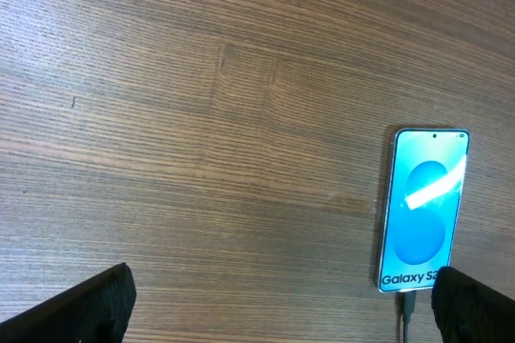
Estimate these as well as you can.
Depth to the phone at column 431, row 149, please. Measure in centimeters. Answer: Close to 25.1 centimeters.
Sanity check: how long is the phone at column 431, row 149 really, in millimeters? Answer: Looks like 144 millimeters.
